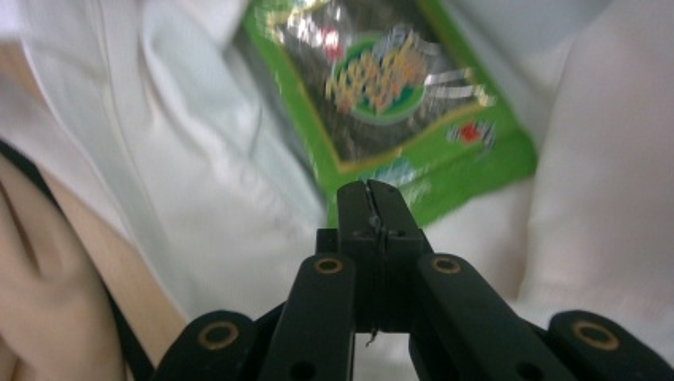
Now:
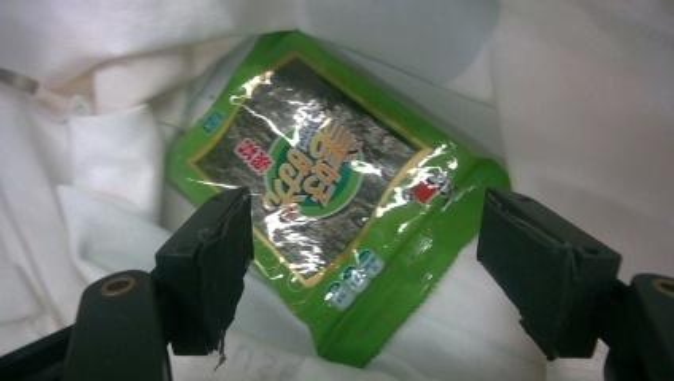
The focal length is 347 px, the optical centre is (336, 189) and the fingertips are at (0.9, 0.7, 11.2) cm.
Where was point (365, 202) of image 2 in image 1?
[414, 125]
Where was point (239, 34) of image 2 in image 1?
out of view
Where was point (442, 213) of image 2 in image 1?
[474, 160]
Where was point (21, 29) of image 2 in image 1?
out of view
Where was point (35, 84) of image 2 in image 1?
out of view
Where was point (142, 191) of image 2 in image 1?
[220, 24]
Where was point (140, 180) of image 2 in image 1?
[222, 14]
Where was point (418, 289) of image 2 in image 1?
[427, 213]
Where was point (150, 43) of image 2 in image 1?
out of view
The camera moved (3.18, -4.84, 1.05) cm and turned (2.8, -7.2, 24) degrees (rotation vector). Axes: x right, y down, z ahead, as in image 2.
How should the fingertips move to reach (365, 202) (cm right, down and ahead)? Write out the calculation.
Same point in image 1: (414, 125)
Lens distortion: small
Without the rotation = (414, 125) rotated by (-2.8, 7.2, -24) degrees = (429, 104)
Shift in y = 104 - 202 = -98 px
Pixels from centre = 104 - 189 = -85 px
Depth = (focal length * move down - pixels from centre * move ahead) / shift = (347 * (-4.84) - (-85) * 1.05) / (-98) = (-1679.48 - (-89.25)) / (-98) = -1590.23 / (-98) = 16.2 cm
Right of the camera = (x - centre x) * depth / focal length = (365 - 336) * 16.2 / 347 = 1.4 cm
Down from the camera = (y - centre y) * depth / focal length = (202 - 189) * 16.2 / 347 = 0.6 cm
Offset = (right, down, depth) - fingertips = (1.4, 0.6, 16.2) - (0.9, 0.7, 11.2) = (0.5, -0.1, 5.0) cm
Between the fingers? no
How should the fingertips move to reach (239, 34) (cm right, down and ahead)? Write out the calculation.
Same point in image 1: out of view, so can't triangulate
Depth: about 17.7 cm
Right of the camera = (x - centre x) * depth / focal length = (239 - 336) * 17.7 / 347 = -4.9 cm
Down from the camera = (y - centre y) * depth / focal length = (34 - 189) * 17.7 / 347 = -7.9 cm
Offset = (right, down, depth) - fingertips = (-4.9, -7.9, 17.7) - (0.9, 0.7, 11.2) = (-5.8, -8.6, 6.5) cm
Between the fingers? no
